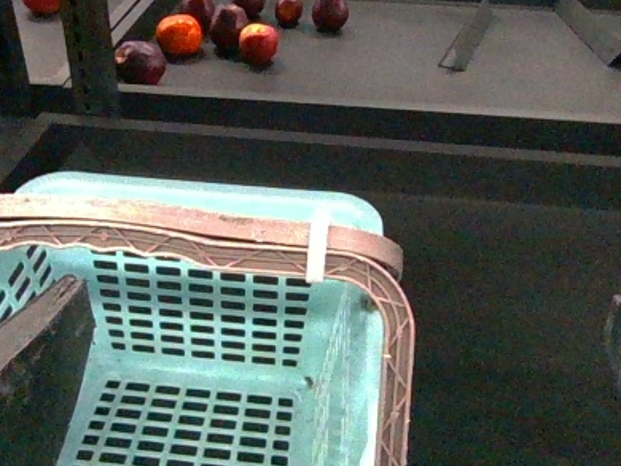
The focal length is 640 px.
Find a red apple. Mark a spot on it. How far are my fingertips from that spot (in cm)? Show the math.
Where the fingertips would meet: at (343, 295), depth ~ 10.2 cm
Red apple: at (258, 38), depth ~ 121.2 cm
Ahead = object depth - fingertip depth = 121.2 - 10.2 = 111.0 cm
Right of the fingertips ~ -6.4 cm
Down from the fingertips ~ -25.5 cm
Total distance = sqrt(ahead**2 + right**2 + down**2) = sqrt(111.0**2 + (-6.4)**2 + (-25.5)**2) = 114.1 cm
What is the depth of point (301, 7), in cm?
142.5
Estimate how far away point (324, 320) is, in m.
0.54
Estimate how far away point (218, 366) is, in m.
0.58
